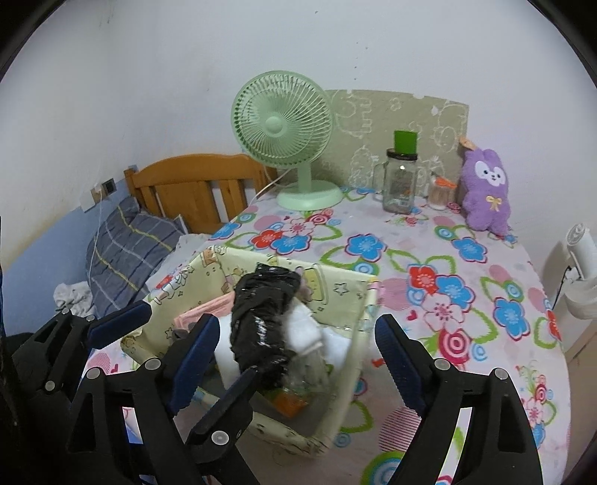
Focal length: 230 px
<question>Which is nearer in depth, point (326, 205) or point (285, 397)?</question>
<answer>point (285, 397)</answer>
<question>Estimate the distance that separates point (285, 397) and point (470, 202). Give it in centimeters. Just the number.</question>
<answer>53.5</answer>
<question>Range to point (280, 433)? Give it in centimeters. Just the number.</question>
<answer>10.1</answer>
<question>What's the range from the camera to point (470, 202)? Give it in centimeters. Just the number.</question>
<answer>40.8</answer>
<question>Work out how far point (354, 262) is from the camera's viewpoint. Give it in centimeters. Just the number.</question>
<answer>36.8</answer>
<question>Point (292, 212) vs point (353, 400): is the first one nearer the camera? Write 1 for yes and 0 for no.</question>
<answer>0</answer>
<question>If you measured straight from point (292, 212) to point (354, 262) with a ruler, what would you get? Give it in centimeters. Just the number.</question>
<answer>22.8</answer>
